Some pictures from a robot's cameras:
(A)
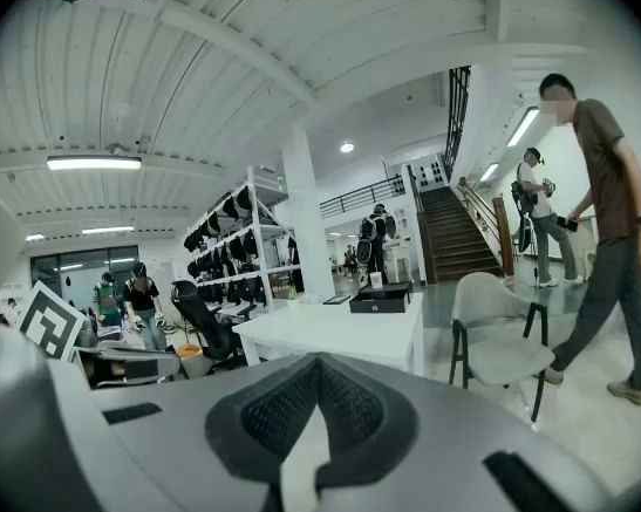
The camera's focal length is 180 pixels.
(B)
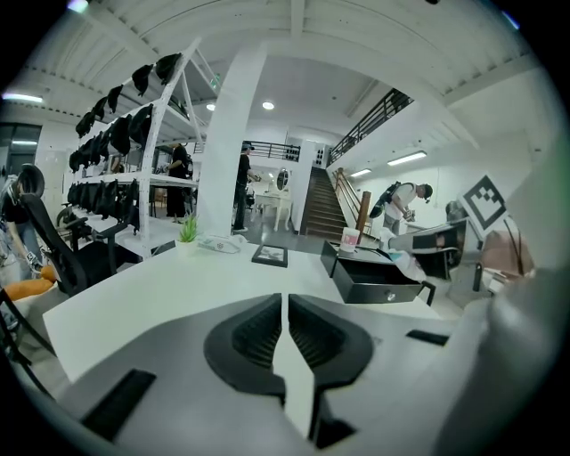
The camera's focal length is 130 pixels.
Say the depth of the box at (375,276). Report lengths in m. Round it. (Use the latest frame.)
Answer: 0.4
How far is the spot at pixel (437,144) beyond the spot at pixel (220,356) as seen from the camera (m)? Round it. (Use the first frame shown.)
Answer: 3.5
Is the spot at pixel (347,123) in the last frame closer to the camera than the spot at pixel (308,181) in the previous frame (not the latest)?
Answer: No.
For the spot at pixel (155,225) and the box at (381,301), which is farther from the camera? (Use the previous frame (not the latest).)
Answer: spot at pixel (155,225)
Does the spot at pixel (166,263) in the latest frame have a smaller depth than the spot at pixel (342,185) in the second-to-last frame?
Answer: Yes.
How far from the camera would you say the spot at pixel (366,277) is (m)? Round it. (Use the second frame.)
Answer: 0.4
